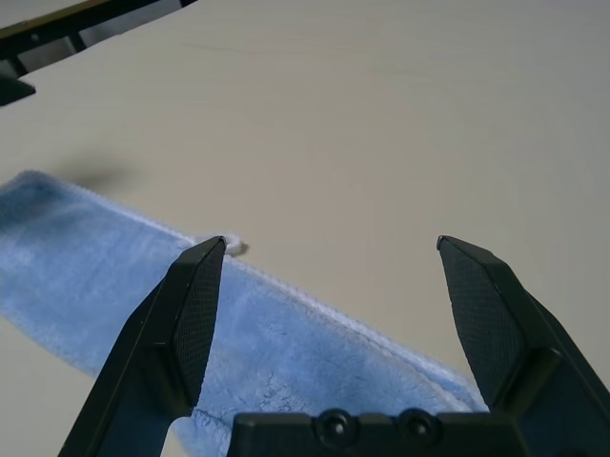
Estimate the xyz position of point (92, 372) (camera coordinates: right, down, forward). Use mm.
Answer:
(-126, 88, 227)

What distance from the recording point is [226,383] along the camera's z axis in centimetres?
21.1

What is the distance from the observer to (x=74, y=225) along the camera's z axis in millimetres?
306

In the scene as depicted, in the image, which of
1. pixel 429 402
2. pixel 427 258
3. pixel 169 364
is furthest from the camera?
pixel 427 258

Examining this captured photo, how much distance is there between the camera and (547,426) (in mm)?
77

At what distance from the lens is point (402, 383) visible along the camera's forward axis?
0.20 meters

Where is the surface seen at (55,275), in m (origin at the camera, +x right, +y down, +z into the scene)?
(-0.180, 0.035, 0.275)

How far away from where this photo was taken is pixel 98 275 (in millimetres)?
270

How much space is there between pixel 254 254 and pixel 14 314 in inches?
6.78

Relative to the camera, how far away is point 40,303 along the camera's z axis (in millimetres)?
263

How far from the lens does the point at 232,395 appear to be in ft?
0.68

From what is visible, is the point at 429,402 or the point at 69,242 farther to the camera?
the point at 69,242

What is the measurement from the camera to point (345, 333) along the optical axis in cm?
22.4

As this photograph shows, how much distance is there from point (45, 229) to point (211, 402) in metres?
0.21

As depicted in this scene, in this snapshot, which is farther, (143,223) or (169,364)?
(143,223)

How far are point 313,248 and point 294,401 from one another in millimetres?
111

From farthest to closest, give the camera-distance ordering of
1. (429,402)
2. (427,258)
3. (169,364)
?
(427,258), (429,402), (169,364)

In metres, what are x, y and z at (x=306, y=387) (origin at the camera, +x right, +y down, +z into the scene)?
(0.004, 0.088, 0.205)

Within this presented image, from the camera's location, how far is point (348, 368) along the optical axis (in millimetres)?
208

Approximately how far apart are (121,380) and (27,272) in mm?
269

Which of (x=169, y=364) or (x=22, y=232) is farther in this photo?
(x=22, y=232)

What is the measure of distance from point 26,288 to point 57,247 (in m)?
0.04

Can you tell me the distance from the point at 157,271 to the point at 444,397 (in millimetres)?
200
